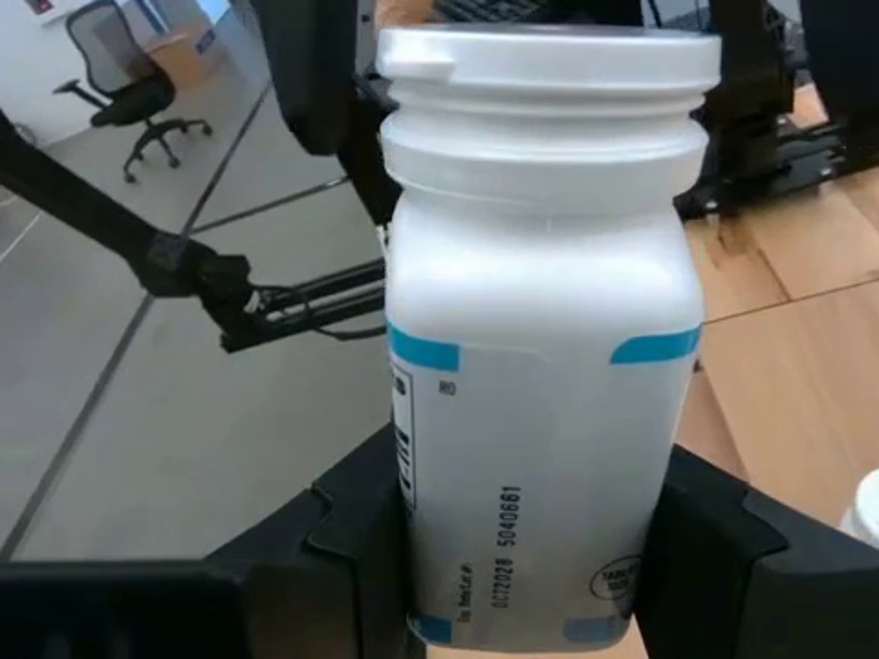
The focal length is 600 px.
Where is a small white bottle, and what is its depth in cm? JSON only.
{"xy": [544, 140], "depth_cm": 5.8}
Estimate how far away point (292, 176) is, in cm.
327.5
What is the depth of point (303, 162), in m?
3.363
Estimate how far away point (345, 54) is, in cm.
8.2
